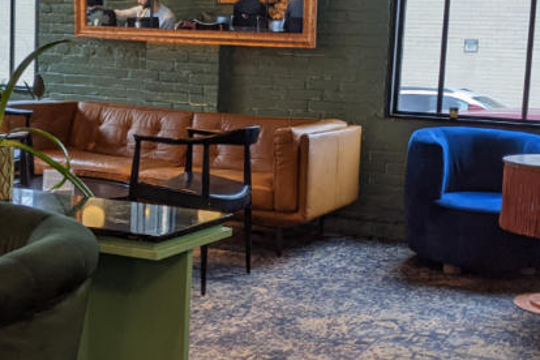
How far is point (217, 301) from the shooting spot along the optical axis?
510 centimetres

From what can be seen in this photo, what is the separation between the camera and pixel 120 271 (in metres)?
2.70

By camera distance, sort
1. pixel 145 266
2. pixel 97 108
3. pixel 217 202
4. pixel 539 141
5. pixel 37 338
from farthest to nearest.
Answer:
pixel 97 108
pixel 539 141
pixel 217 202
pixel 145 266
pixel 37 338

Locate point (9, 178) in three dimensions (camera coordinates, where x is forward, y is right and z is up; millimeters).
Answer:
(2723, -710, 7)

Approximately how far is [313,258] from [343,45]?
1751mm

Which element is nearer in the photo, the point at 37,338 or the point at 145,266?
the point at 37,338

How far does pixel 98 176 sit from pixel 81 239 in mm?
4575

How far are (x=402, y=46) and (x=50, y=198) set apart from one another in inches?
187

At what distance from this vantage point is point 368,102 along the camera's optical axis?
7275 millimetres

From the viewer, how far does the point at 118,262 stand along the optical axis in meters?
2.70

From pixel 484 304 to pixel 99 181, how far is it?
2.23 m

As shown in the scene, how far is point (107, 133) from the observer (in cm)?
749

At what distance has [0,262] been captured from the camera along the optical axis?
1937 mm

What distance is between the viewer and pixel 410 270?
6.15m

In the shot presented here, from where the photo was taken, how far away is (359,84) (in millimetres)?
7290

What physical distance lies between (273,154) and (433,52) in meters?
1.40

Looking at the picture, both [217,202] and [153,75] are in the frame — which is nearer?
[217,202]

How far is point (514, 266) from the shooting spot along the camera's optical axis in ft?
19.5

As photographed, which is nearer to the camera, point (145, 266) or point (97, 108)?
point (145, 266)

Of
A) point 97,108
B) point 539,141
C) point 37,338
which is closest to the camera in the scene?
point 37,338

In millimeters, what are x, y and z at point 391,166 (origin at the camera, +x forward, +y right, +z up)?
(7242, 856, 93)

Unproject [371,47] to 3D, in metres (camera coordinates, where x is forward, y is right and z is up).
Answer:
(7.24, 0.70, 0.93)

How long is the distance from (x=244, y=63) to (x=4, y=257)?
5.77 m
